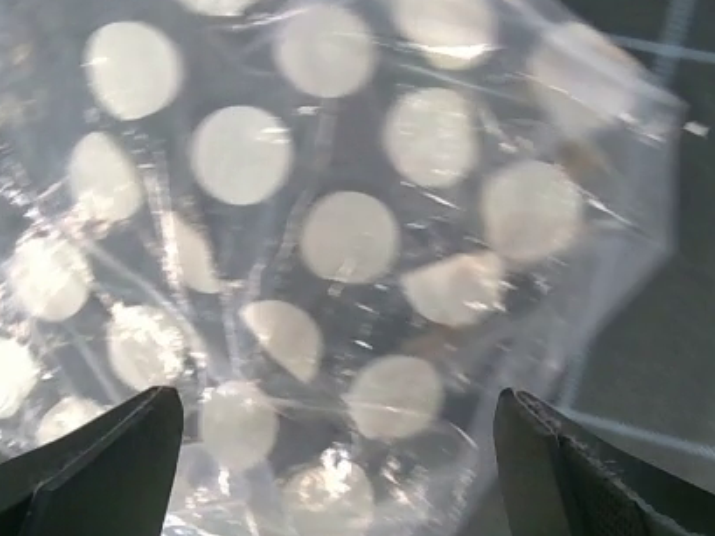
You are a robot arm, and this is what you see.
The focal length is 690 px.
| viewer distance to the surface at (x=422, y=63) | 21cm |
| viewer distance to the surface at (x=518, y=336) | 21cm |
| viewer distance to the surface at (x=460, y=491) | 21cm |
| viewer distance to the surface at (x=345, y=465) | 21cm |
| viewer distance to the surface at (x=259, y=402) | 22cm |
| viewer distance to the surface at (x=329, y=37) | 22cm |
